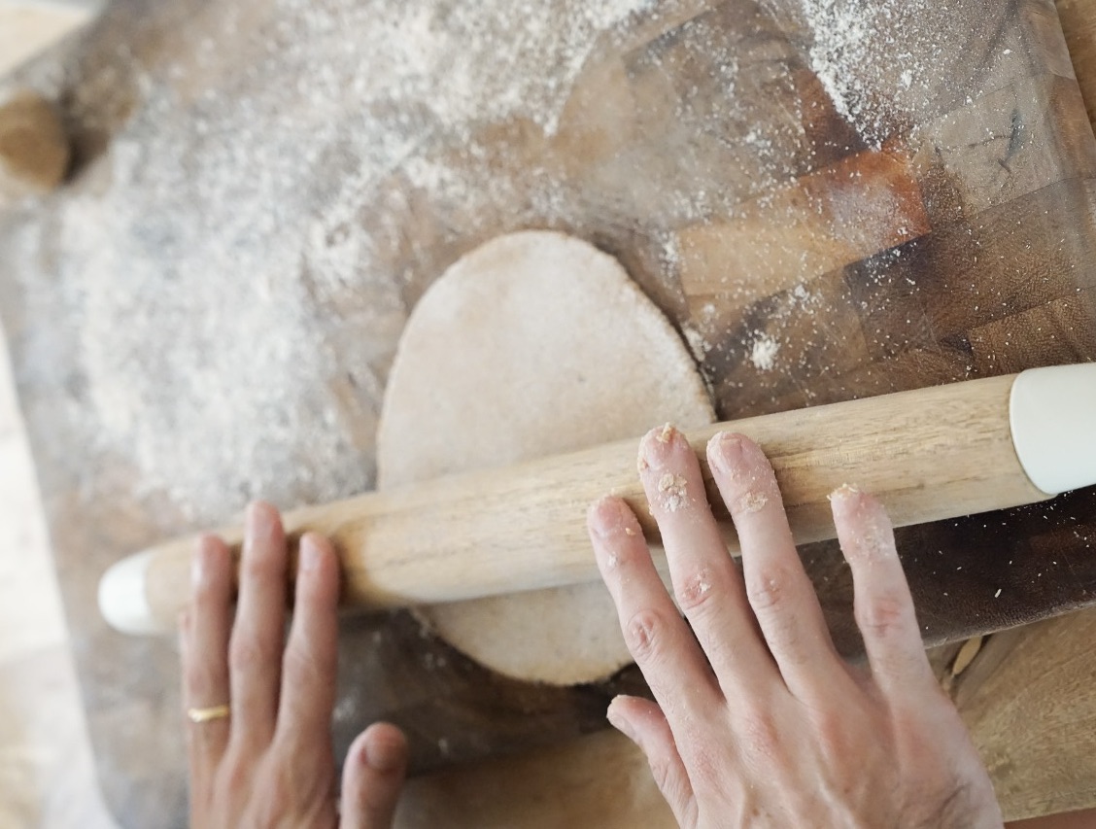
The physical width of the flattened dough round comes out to 12cm.
